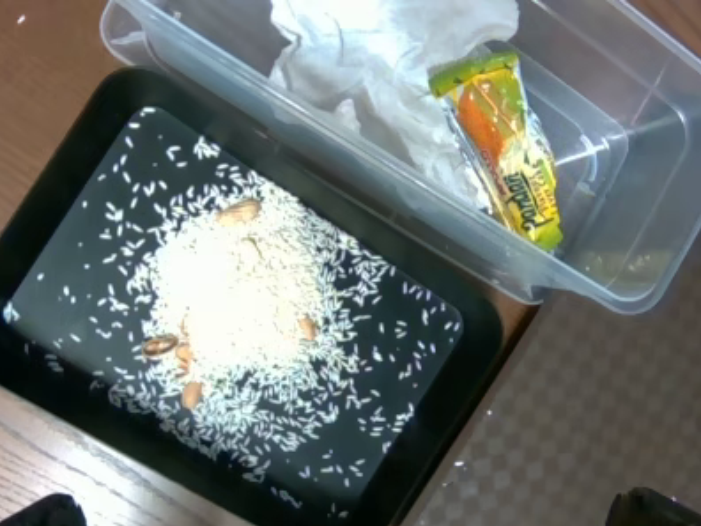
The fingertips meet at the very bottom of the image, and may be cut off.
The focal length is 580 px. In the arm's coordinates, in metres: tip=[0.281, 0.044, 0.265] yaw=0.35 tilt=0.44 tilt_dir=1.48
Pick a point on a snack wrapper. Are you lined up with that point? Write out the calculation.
Snack wrapper: at (478, 89)
Going straight down, the gripper lands at: (255, 348)
Error right in the image ≈ 0.123 m
Error up in the image ≈ 0.154 m
Image right, in the arm's axes = (cos(yaw), sin(yaw)) = (cos(0.35), sin(0.35)) = (0.939, 0.343)
Image up, in the arm's axes = (-sin(yaw), cos(yaw)) = (-0.343, 0.939)
Move = error right × image right + error up × image up = 0.123 × (0.939, 0.343) + 0.154 × (-0.343, 0.939) = (0.063, 0.187) m
Target = tip + move = (0.281, 0.044) + (0.063, 0.187) = (0.344, 0.231) m
Distance to move = √(0.063² + 0.187²) = 0.197 m
Lined up (within 0.02 m)? 0.197 ≥ 0.02, so no
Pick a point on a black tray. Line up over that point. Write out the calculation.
Black tray: at (11, 351)
Going straight down, the gripper lands at: (255, 348)
Error right in the image ≈ -0.142 m
Error up in the image ≈ 0.000 m
Image right, in the arm's axes = (cos(yaw), sin(yaw)) = (cos(0.35), sin(0.35)) = (0.939, 0.343)
Image up, in the arm's axes = (-sin(yaw), cos(yaw)) = (-0.343, 0.939)
Move = error right × image right + error up × image up = -0.142 × (0.939, 0.343) + 0.000 × (-0.343, 0.939) = (-0.133, -0.049) m
Target = tip + move = (0.281, 0.044) + (-0.133, -0.049) = (0.148, -0.005) m
Distance to move = √((-0.133)² + (-0.049)²) = 0.142 m
Lined up to begin with (within 0.02 m)? 0.142 ≥ 0.02, so no
